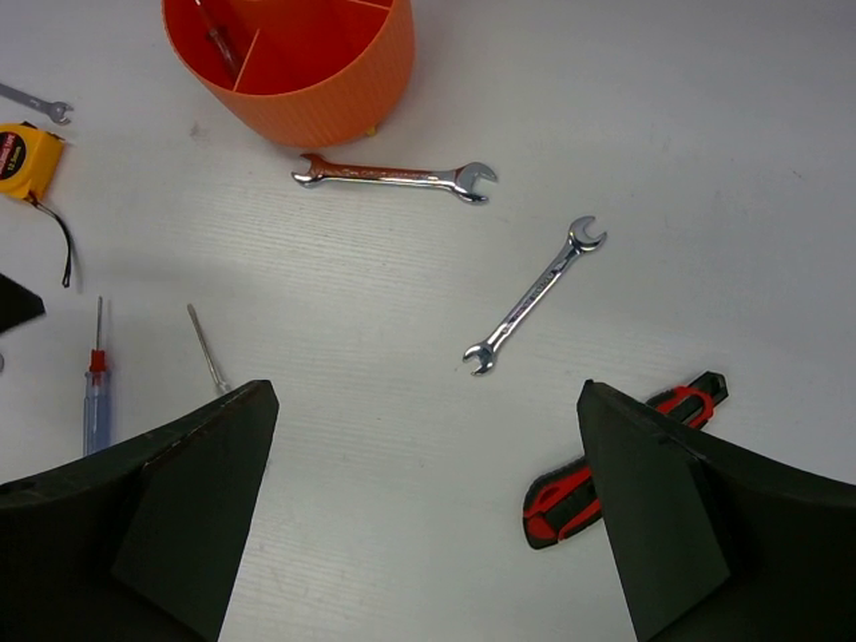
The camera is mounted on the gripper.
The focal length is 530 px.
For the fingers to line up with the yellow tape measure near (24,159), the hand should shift 31 cm to the left.
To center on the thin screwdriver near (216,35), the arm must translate left.
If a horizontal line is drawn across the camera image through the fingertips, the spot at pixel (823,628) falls below it.
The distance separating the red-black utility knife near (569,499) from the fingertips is 22 cm.
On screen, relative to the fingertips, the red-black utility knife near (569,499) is lower.
